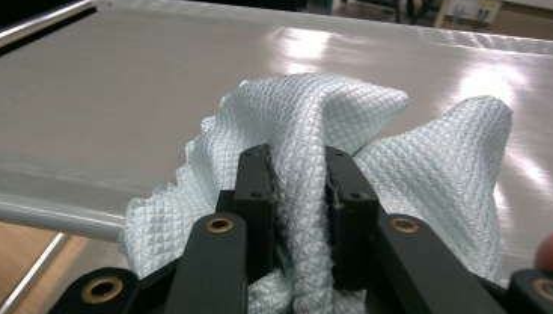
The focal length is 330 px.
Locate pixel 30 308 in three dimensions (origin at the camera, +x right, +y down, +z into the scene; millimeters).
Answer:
(-207, 128, 267)

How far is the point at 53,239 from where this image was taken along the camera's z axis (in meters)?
0.320

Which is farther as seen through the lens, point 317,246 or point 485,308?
point 317,246

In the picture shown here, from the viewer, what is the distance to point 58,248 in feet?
1.025

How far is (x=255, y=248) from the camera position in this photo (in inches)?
3.07

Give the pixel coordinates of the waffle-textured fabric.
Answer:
(369, 163)

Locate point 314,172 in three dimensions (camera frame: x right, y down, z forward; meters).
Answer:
(0.010, 0.004, 0.089)

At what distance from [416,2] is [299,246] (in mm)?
4072

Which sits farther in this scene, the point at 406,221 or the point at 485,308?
the point at 406,221

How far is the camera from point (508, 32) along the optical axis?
1264 millimetres

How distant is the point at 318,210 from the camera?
85 mm

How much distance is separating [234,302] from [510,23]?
1579 millimetres

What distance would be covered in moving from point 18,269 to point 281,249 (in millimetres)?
325

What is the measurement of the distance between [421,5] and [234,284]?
390.0 cm

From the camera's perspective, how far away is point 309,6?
161.4 centimetres

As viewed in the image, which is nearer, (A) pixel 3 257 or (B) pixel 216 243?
(B) pixel 216 243

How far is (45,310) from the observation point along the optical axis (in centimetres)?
26.7

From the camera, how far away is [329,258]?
8.1 cm
